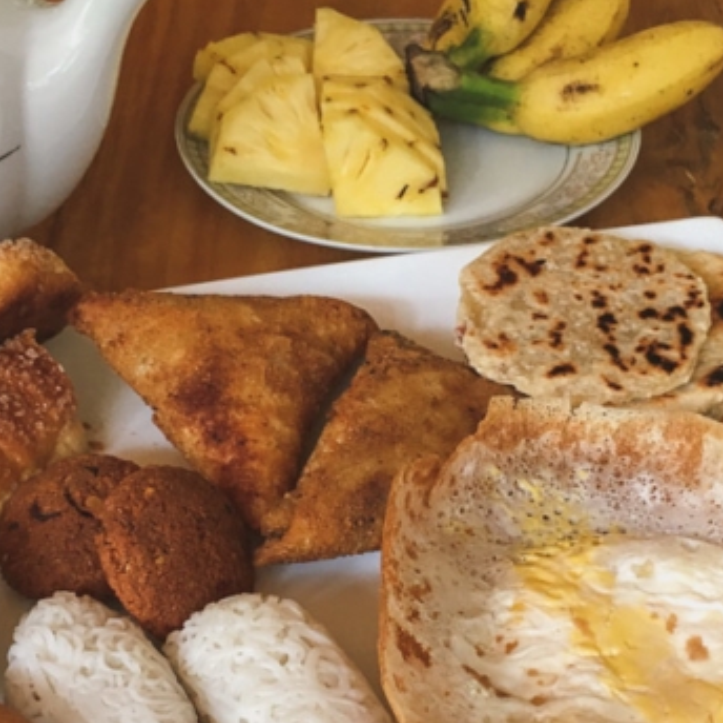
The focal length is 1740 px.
I want to know how far the round patterned plate near (x=471, y=177) is from the camera. Use mm. Return JSON.
=> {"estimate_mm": 595}
